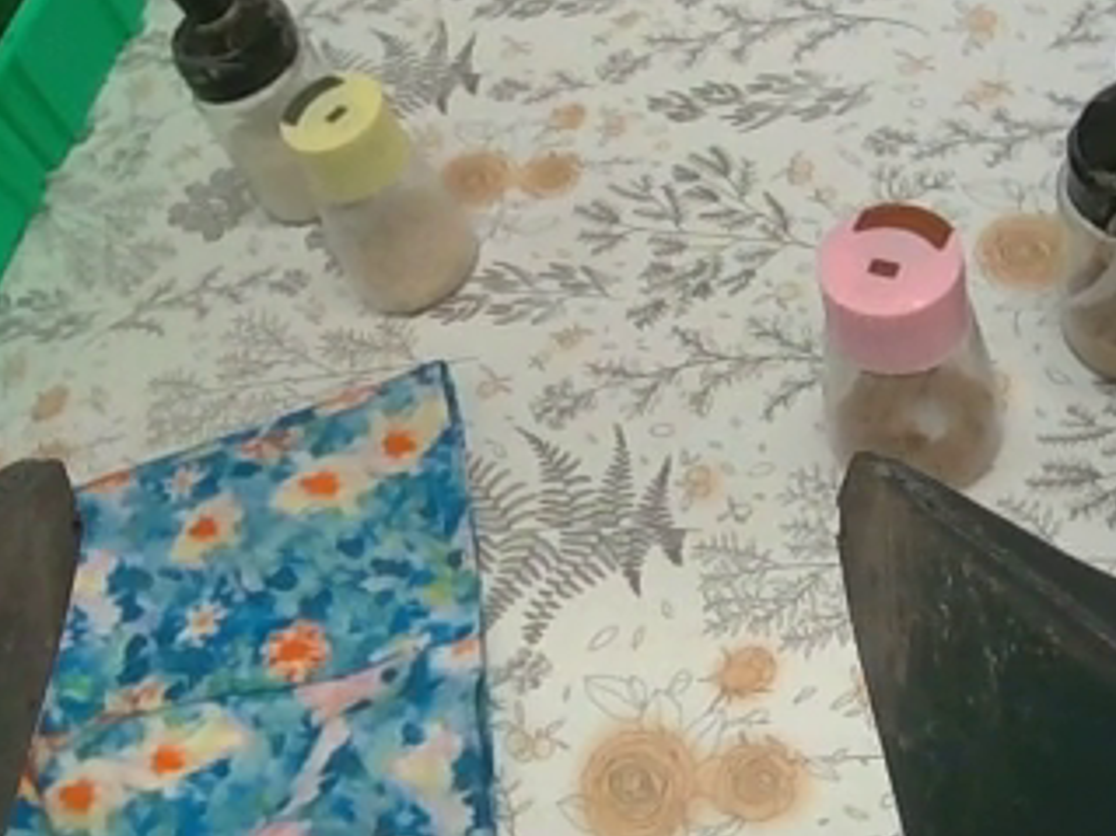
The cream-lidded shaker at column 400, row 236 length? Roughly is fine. It measures roughly 11 centimetres.
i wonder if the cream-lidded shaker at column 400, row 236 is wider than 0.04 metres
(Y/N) Y
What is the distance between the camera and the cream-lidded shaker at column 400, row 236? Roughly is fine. 61 centimetres.
